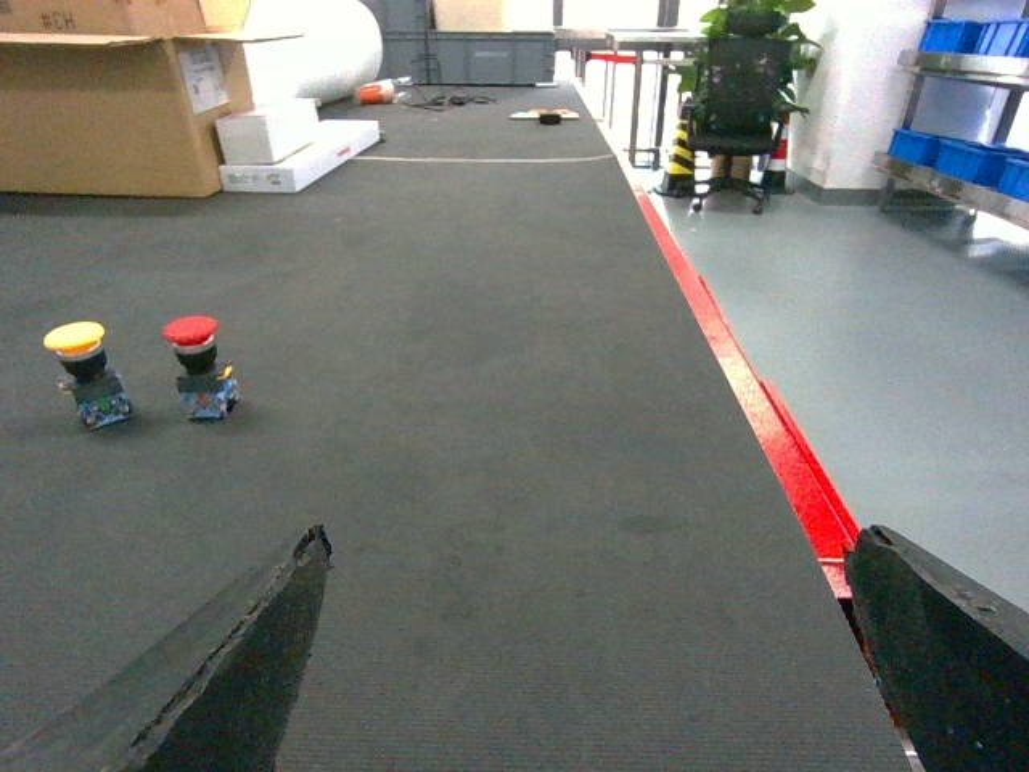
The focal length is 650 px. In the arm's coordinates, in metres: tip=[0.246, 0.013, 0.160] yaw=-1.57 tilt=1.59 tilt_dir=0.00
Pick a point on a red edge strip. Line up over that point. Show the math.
Red edge strip: pixel (824, 515)
Going straight down, the gripper lands: below the image
Gap right in the image: about 0.190 m
Gap up in the image: about 0.267 m
Image right, in the arm's axes = (cos(yaw), sin(yaw)) = (cos(-1.57), sin(-1.57)) = (0.001, -1.000)
Image up, in the arm's axes = (-sin(yaw), cos(yaw)) = (1.000, 0.001)
Move = gap right * image right + gap up * image up = 0.190 * (0.001, -1.000) + 0.267 * (1.000, 0.001) = (0.267, -0.190) m
Target = tip + move = (0.246, 0.013) + (0.267, -0.190) = (0.513, -0.177) m
Distance to move = sqrt(0.267^2 + (-0.190)^2) = 0.328 m
Lined up before the move (within 0.02 m)? 0.328 >= 0.02, so no
